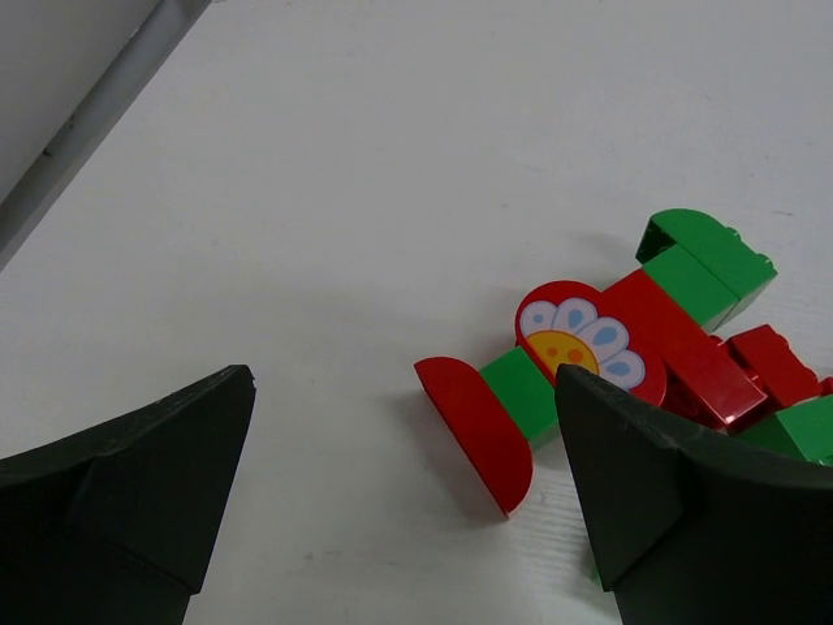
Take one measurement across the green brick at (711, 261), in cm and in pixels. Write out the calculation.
Real size ≈ 4.9 cm
Endpoints: (649, 220), (758, 293)
Apparent size = sqrt((758 - 649)^2 + (293 - 220)^2) = 131 px
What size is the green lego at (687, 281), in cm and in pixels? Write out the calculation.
Real size ≈ 3.4 cm
Endpoints: (659, 254), (725, 318)
Apparent size = sqrt((725 - 659)^2 + (318 - 254)^2) = 92 px
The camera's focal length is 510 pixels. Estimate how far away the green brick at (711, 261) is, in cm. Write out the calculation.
Depth = focal length * real size / apparent size = 510 * 4.9 / 131 = 19.1 cm
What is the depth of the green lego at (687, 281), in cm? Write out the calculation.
Depth = focal length * real size / apparent size = 510 * 3.4 / 92 = 18.8 cm
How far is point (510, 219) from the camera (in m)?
0.27
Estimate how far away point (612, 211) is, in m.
0.27
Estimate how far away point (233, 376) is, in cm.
13.8
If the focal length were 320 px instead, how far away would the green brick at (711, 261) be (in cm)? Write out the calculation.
Depth = focal length * real size / apparent size = 320 * 4.9 / 131 = 12.0 cm
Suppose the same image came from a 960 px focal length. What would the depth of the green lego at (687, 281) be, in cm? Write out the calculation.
Depth = focal length * real size / apparent size = 960 * 3.4 / 92 = 35.5 cm
